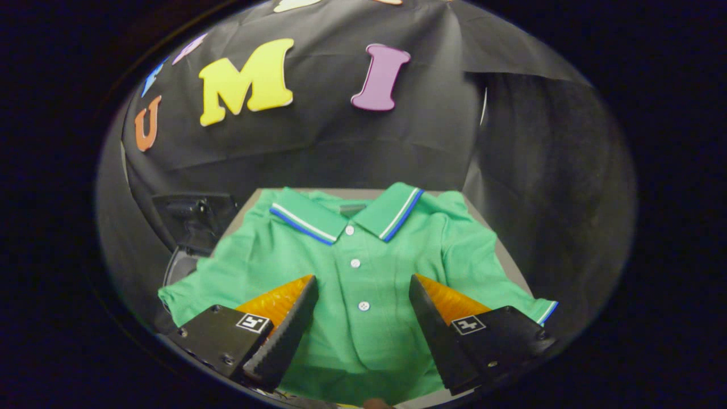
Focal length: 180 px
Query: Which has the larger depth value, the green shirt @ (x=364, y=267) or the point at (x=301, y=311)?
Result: the green shirt @ (x=364, y=267)
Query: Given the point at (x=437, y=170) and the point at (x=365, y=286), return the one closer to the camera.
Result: the point at (x=365, y=286)
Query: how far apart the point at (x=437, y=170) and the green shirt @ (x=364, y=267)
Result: approx. 21.8 in
